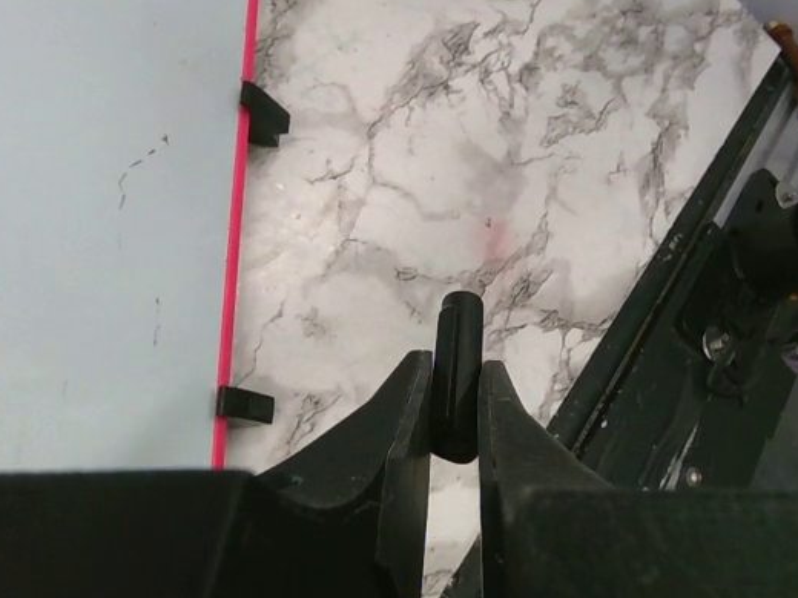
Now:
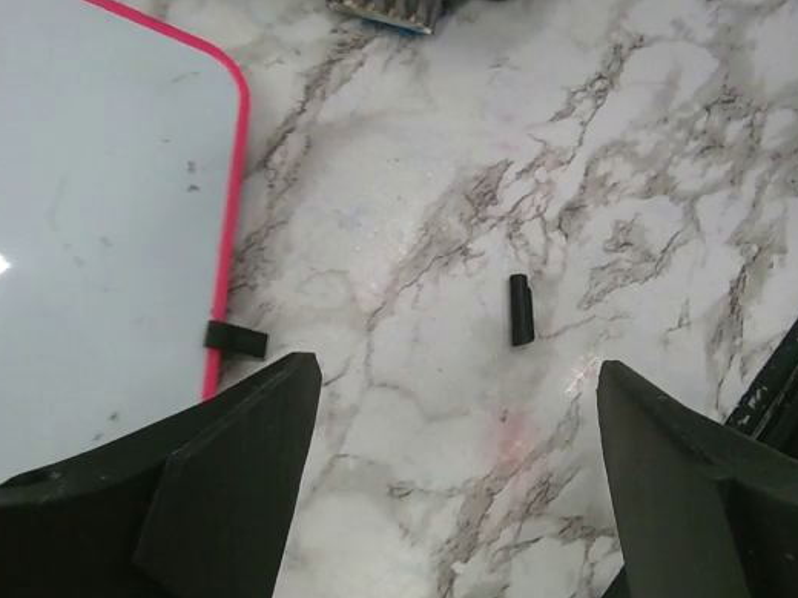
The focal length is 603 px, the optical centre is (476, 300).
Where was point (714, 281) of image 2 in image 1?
[640, 141]
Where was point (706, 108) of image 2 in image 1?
[623, 12]
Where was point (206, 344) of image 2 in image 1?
[240, 102]
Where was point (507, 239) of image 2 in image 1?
[479, 83]
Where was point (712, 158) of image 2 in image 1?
[630, 50]
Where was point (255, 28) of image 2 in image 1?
out of view
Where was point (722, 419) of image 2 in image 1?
[654, 248]
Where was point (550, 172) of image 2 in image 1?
[509, 37]
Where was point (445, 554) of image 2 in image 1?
hidden
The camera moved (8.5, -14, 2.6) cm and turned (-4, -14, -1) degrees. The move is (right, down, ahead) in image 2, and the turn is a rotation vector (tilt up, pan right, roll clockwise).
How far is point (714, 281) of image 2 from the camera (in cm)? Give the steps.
Same point in image 1: (640, 141)
Lens distortion: small
Without the rotation = (640, 141) rotated by (4, 14, 1) degrees = (823, 80)
Shift in y = 80 - 281 = -201 px
Pixels from centre = 80 - 300 = -220 px
Depth = (focal length * move down - pixels from centre * move ahead) / shift = (603 * (-14) - (-220) * 2.6) / (-201) = (-8442 - (-572)) / (-201) = -7870 / (-201) = 39.2 cm
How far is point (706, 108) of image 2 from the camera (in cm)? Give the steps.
Same point in image 1: (623, 12)
Lens distortion: small
Without the rotation = (623, 12) rotated by (4, 14, 1) degrees = (809, -70)
Shift in y = -70 - 108 = -178 px
Pixels from centre = -70 - 300 = -370 px
Depth = (focal length * move down - pixels from centre * move ahead) / shift = (603 * (-14) - (-370) * 2.6) / (-178) = (-8442 - (-962)) / (-178) = -7480 / (-178) = 42.0 cm
